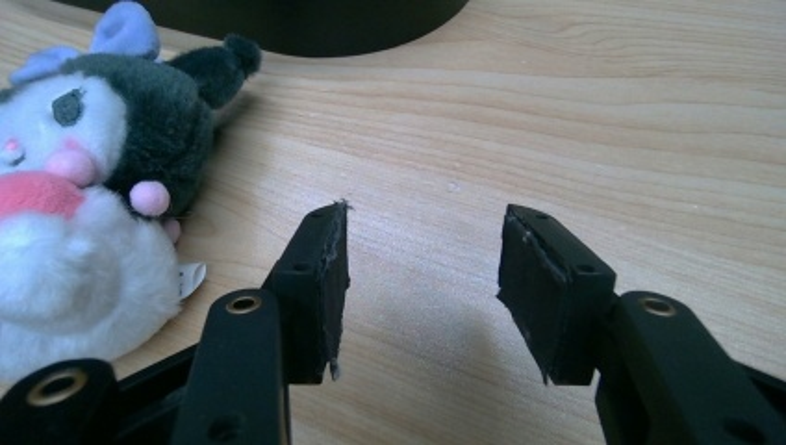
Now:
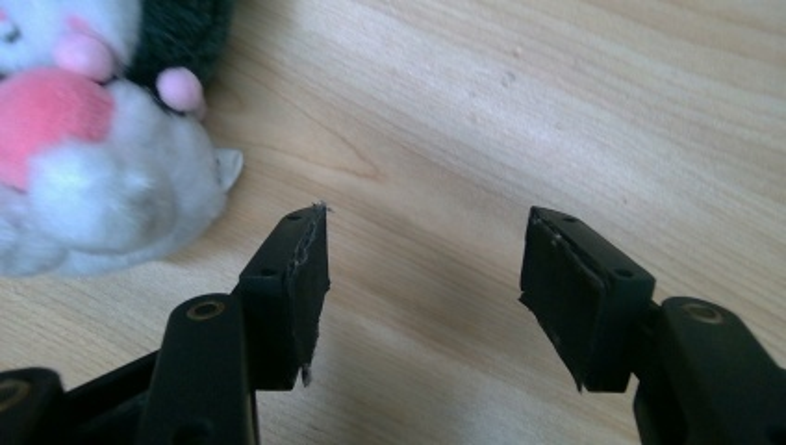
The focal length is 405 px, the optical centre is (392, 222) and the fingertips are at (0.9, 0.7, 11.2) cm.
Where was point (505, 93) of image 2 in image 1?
[450, 197]
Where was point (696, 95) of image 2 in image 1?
[625, 182]
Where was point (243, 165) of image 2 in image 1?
[206, 278]
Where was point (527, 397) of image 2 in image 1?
out of view
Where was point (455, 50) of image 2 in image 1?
[402, 171]
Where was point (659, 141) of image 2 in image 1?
[606, 222]
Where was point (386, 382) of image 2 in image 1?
out of view
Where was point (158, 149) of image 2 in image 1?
[115, 236]
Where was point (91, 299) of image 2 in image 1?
out of view
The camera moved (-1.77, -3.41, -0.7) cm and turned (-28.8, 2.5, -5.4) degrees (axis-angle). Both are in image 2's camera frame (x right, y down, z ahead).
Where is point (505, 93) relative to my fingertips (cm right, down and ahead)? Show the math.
Match in image 1: (450, 197)
Lens distortion: small
Without the rotation = (450, 197) rotated by (28.8, -2.5, 5.4) degrees = (454, -27)
Parallax in y = -27 - 93 = -120 px
Pixels from centre = -27 - 222 = -249 px
Depth = (focal length * move down - pixels from centre * move ahead) / parallax = (405 * (-3.41) - (-249) * (-0.7)) / (-120) = (-1381.05 - 174.3) / (-120) = -1555.35 / (-120) = 13.0 cm
Right of the camera = (x - centre x) * depth / focal length = (505 - 392) * 13.0 / 405 = 3.6 cm
Down from the camera = (y - centre y) * depth / focal length = (93 - 222) * 13.0 / 405 = -4.1 cm
From the fingertips = (right, down, depth) - fingertips = (3.6, -4.1, 13.0) - (0.9, 0.7, 11.2) = (2.7, -4.8, 1.8) cm
Would closing now pinch that exact spot? no
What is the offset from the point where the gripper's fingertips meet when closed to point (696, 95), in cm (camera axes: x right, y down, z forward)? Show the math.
Match in image 1: (625, 182)
Lens distortion: small
Without the rotation = (625, 182) rotated by (28.8, -2.5, 5.4) degrees = (656, -23)
Parallax in y = -23 - 95 = -118 px
Pixels from centre = -23 - 222 = -245 px
Depth = (focal length * move down - pixels from centre * move ahead) / parallax = (405 * (-3.41) - (-245) * (-0.7)) / (-118) = (-1381.05 - 171.5) / (-118) = -1552.55 / (-118) = 13.2 cm
Right of the camera ≈ 10.1 cm
Down from the camera ≈ -4.2 cm
From the fingertips = (right, down, depth) - fingertips = (10.1, -4.2, 13.2) - (0.9, 0.7, 11.2) = (9.2, -4.9, 2.0) cm
Would closing now pinch that exact spot? no
